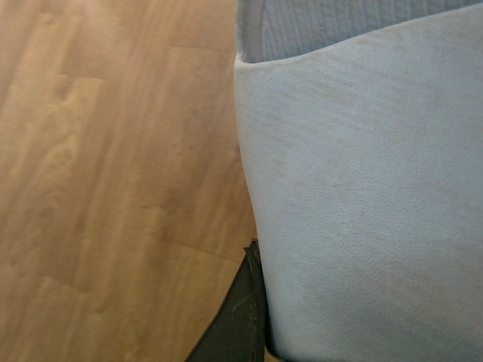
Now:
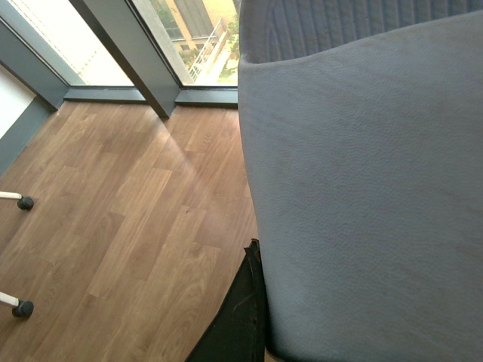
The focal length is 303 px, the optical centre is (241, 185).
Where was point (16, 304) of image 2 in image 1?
out of view
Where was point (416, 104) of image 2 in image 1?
moved
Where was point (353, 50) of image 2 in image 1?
moved
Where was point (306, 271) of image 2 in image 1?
moved
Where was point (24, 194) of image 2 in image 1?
out of view
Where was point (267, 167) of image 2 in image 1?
moved
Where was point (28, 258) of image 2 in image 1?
out of view
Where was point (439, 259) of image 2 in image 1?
moved
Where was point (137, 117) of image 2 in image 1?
out of view
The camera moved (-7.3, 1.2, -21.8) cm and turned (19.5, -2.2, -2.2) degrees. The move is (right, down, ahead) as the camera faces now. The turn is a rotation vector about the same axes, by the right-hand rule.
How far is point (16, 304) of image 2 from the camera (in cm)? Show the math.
Match in image 1: out of view, so can't triangulate
Depth by eye ~ 96.9 cm
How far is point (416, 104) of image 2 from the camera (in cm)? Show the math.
Match in image 1: it moved, so can't triangulate
Depth by eye ~ 6.6 cm
